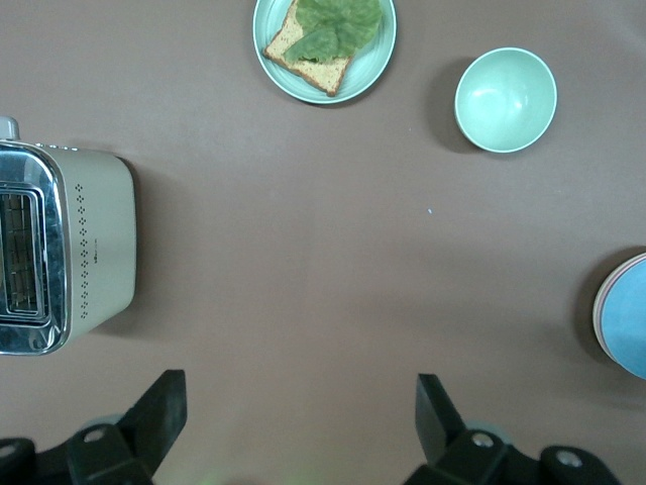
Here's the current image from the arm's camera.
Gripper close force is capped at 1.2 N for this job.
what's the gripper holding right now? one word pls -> nothing
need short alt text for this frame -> Robot gripper above kitchen items
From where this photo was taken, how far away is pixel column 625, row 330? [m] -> 0.595
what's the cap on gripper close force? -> It's capped at 1.2 N.
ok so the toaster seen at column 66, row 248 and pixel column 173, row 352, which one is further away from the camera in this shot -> pixel column 173, row 352
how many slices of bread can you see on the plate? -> just one
